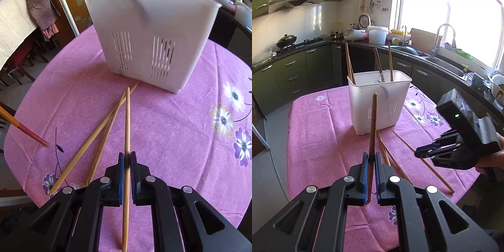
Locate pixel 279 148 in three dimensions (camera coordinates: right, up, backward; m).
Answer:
(-1.079, -0.245, -0.968)

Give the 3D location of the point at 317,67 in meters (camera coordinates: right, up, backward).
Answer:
(-0.868, 0.850, -1.421)

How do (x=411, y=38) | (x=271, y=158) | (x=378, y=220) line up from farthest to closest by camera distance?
1. (x=411, y=38)
2. (x=271, y=158)
3. (x=378, y=220)

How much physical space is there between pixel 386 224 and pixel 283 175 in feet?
3.654

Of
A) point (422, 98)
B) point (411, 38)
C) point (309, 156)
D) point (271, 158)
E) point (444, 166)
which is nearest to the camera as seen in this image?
point (444, 166)

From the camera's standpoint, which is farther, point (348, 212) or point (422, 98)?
point (422, 98)

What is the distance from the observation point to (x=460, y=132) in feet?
0.420

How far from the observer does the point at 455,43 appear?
679mm

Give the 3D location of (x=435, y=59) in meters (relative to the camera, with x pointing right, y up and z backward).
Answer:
(0.586, 0.662, -0.967)

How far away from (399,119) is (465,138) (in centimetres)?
27.6

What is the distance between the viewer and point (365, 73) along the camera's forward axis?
26.1 centimetres

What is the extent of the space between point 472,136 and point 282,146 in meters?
1.481

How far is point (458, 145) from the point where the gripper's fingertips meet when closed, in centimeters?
13.6

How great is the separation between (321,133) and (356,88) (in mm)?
186

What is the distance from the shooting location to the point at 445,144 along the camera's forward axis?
0.216 meters

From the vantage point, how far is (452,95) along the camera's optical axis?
0.487 ft

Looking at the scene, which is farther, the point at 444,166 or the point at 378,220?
the point at 378,220

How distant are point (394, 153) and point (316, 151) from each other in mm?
205

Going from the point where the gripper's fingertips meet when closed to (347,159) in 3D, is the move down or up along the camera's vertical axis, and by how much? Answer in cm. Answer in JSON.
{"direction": "down", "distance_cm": 4.6}

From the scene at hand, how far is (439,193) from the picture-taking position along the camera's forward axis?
6.3cm

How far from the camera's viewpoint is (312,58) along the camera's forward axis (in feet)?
4.153

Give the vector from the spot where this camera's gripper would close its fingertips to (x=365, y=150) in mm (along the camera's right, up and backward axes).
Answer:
(-23, -28, -171)

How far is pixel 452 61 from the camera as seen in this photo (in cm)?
95.8

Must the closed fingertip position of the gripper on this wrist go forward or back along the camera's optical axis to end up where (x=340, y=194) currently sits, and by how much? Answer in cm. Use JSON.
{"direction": "back", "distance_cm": 6.7}

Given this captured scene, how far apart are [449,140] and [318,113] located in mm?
390

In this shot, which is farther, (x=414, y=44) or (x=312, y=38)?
(x=312, y=38)

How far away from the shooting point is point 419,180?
0.847 ft
